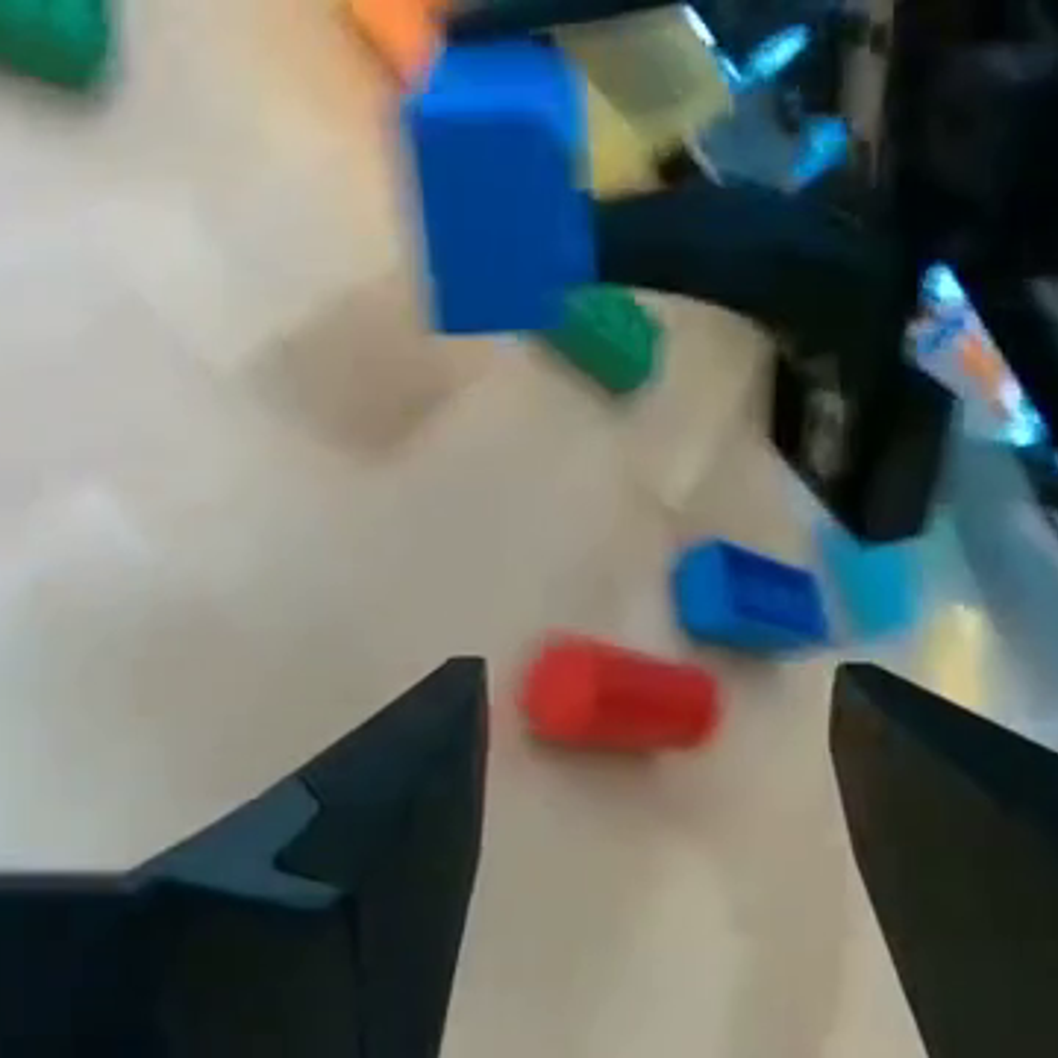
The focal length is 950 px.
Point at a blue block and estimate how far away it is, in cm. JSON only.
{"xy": [492, 116], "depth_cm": 13.4}
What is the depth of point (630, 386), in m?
0.377
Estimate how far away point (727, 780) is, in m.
0.333
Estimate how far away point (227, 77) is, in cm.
30.3
